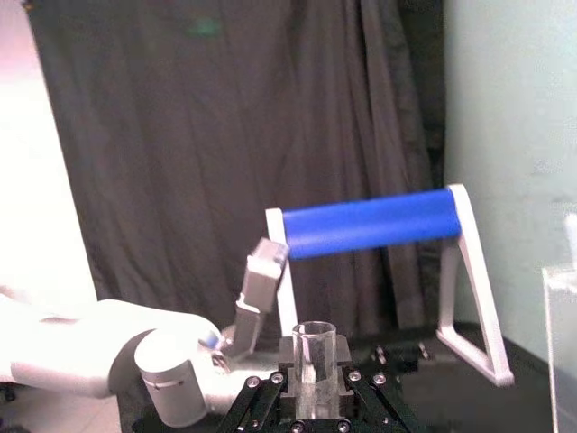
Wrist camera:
Prompt: I'm wondering how far the surface at (332, 17) is from the surface at (182, 231).
Response: My estimate is 853 millimeters.

Prompt: Which one is closer up, the surface at (270, 300) or the surface at (332, 17)?
Response: The surface at (270, 300), I think.

Prompt: Of the surface at (193, 328) and the surface at (550, 407), which lies nearer to the camera?
Response: The surface at (193, 328).

